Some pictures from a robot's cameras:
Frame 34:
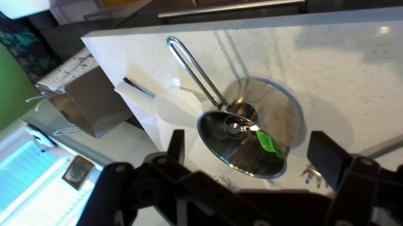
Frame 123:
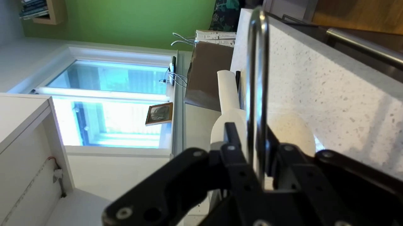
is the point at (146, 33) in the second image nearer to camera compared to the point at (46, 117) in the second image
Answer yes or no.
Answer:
No
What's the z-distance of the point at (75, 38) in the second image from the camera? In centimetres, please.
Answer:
About 213.3 cm
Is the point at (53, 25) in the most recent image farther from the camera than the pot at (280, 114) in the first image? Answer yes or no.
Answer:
Yes
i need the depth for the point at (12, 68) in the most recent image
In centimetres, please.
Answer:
About 151.6 cm
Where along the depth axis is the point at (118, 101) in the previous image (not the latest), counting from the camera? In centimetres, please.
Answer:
About 92.9 cm
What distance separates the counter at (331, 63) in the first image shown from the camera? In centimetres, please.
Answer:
About 32.6 cm
